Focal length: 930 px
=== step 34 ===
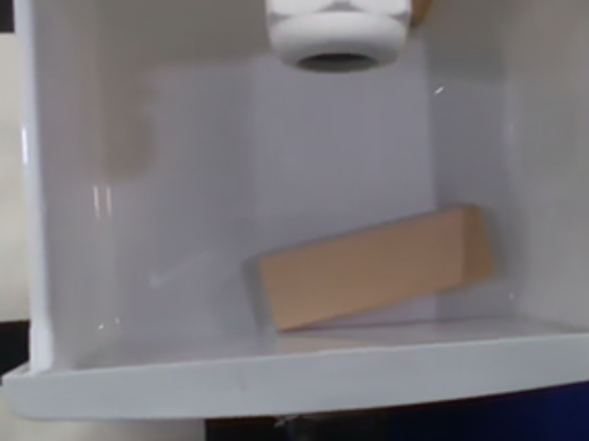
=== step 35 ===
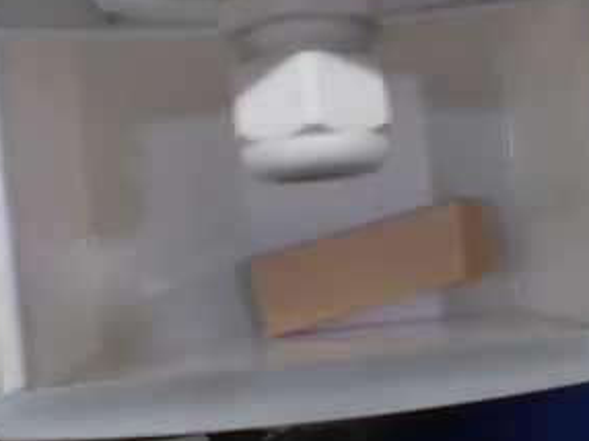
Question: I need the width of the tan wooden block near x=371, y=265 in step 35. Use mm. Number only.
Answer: 27

